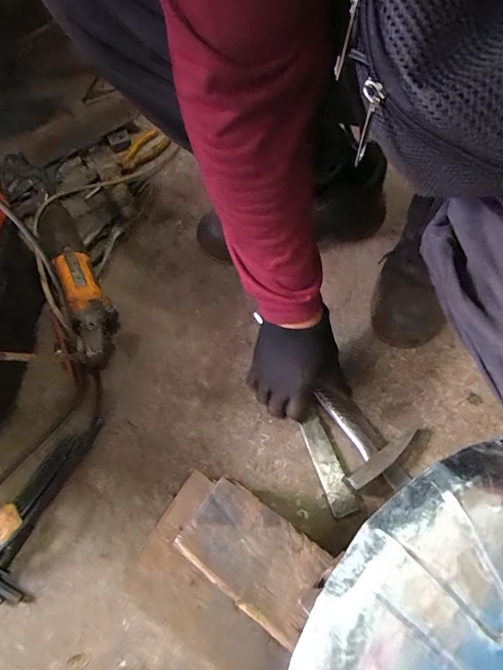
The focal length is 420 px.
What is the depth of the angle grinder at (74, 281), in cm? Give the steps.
Opposite edges: (50, 205), (108, 352)
Real size: about 23.8 cm
Apparent size = sqrt((108 - 50)^2 + (352 - 205)^2) = 158 px
Depth = focal length * real size / apparent size = 420 * 23.8 / 158 = 63.3 cm
